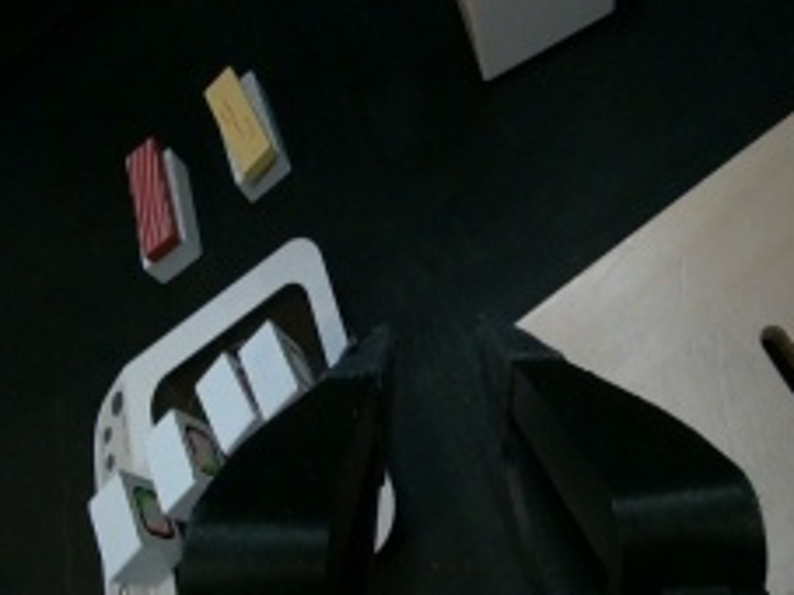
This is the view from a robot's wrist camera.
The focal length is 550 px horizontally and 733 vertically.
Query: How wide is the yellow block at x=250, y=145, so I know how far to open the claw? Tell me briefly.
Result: It measures about 2.9 centimeters.
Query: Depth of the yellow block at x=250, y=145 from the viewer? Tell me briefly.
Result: Somewhere near 39.1 centimeters.
